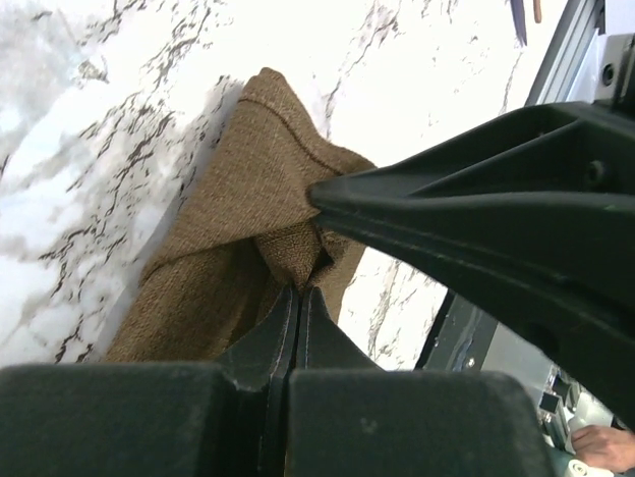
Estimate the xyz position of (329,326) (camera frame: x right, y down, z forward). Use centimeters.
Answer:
(0.3, 2.2, 10.1)

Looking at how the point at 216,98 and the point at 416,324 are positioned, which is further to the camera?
the point at 416,324

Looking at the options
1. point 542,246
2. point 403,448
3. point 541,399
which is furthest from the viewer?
point 541,399

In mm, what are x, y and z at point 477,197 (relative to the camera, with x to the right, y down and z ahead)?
(37, -10, 92)

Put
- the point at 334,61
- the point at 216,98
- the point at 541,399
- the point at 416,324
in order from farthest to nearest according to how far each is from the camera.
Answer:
1. the point at 541,399
2. the point at 416,324
3. the point at 334,61
4. the point at 216,98

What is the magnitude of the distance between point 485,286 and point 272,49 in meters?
0.121

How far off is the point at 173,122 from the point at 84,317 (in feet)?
0.223

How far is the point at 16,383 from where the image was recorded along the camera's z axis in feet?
0.109

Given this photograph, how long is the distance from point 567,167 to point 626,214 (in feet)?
0.153

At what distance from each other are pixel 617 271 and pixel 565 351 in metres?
0.023

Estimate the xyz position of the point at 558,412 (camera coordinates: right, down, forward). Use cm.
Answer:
(44.2, 31.9, 71.7)

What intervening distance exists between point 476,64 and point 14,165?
0.294 m

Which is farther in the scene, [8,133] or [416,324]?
[416,324]

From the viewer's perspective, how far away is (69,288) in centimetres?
11.8

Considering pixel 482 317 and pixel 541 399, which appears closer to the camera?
pixel 482 317

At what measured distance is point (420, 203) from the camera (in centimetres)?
10.3

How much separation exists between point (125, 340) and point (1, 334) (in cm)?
3.1

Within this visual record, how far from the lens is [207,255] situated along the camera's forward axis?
124 mm

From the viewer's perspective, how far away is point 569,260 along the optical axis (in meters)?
0.078

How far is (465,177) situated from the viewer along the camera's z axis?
0.110 meters

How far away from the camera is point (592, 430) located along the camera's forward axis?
0.799 meters

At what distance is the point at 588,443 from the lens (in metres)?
0.775

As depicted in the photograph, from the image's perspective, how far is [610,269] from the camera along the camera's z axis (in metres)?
0.071
